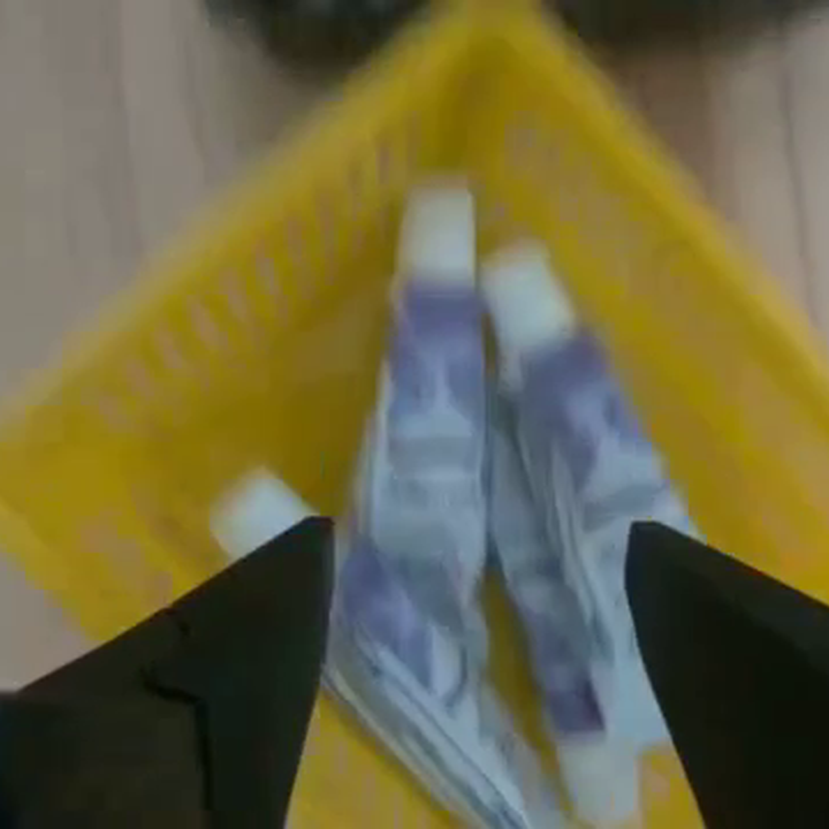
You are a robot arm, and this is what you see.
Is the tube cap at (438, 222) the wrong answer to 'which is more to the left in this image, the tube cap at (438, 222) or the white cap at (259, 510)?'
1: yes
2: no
1
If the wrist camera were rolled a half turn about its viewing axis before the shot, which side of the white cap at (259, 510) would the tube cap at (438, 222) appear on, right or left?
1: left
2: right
1
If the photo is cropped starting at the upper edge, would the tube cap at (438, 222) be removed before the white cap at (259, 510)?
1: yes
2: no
1
